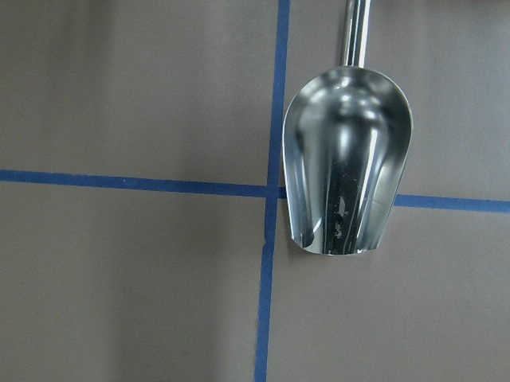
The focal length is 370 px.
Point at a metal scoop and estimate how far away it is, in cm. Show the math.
Position in the image: (346, 175)
Opposite edges: (283, 127), (411, 127)
Size in pixels = 411 - 283 = 128 px
Actual size ~ 9.6 cm
Distance from the camera = focal length * actual size / size in pixels = 370 * 9.6 / 128 = 27.8 cm
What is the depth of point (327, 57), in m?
0.319
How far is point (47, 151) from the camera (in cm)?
31.4
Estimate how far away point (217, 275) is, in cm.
30.9
